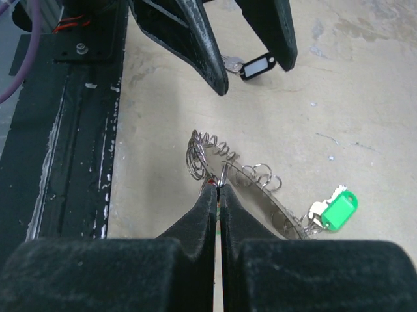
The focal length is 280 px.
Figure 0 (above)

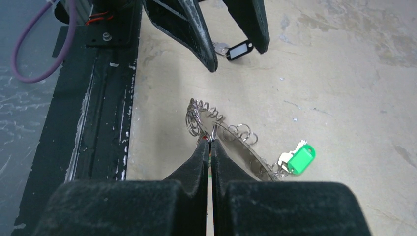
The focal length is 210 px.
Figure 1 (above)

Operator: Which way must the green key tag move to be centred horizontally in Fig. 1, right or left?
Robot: Left
